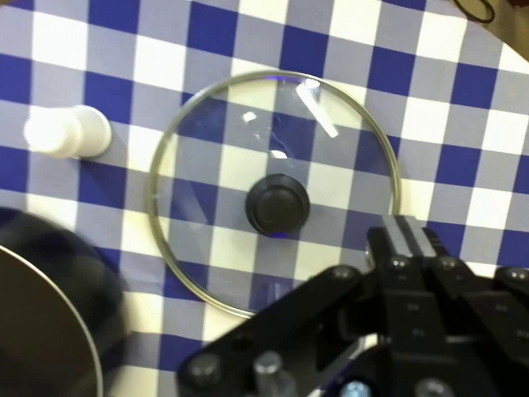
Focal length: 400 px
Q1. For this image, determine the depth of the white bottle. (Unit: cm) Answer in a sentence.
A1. I'd say 33 centimeters.

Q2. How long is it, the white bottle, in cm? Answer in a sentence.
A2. It measures roughly 7 centimeters.

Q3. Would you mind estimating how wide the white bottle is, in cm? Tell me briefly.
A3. About 4 centimeters across.

